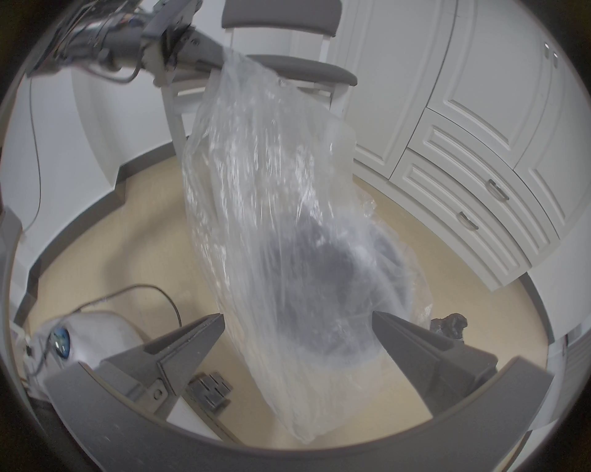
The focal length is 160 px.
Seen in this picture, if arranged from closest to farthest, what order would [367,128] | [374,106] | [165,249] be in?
1. [165,249]
2. [374,106]
3. [367,128]

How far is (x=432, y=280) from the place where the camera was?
46.6 cm

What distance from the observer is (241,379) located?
26.6 cm

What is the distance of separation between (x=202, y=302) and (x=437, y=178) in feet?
3.010

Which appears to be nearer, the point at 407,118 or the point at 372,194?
the point at 407,118

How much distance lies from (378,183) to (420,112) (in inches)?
15.26

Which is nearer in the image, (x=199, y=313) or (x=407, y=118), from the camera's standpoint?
(x=199, y=313)

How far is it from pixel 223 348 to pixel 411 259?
65.3 centimetres

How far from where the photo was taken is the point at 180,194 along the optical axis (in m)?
0.580

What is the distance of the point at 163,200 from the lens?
549 millimetres

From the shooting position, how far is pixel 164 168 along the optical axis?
694mm

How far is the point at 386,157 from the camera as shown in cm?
62.2

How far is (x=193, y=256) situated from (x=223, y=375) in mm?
328

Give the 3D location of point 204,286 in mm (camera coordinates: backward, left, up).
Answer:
(-379, 241, -132)

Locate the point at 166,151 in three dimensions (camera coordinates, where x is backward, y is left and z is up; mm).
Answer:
(-724, 772, 508)

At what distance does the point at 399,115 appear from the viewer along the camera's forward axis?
1.563 ft

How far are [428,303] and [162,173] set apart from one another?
1.286m

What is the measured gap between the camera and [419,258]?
0.520 m

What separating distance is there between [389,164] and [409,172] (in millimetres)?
97

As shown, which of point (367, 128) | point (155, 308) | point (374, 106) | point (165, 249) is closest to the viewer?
point (155, 308)

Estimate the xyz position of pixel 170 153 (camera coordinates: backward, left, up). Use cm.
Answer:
(-75.1, 76.3, 50.4)

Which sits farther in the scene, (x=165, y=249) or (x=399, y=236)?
(x=399, y=236)

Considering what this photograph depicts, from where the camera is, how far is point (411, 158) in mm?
540
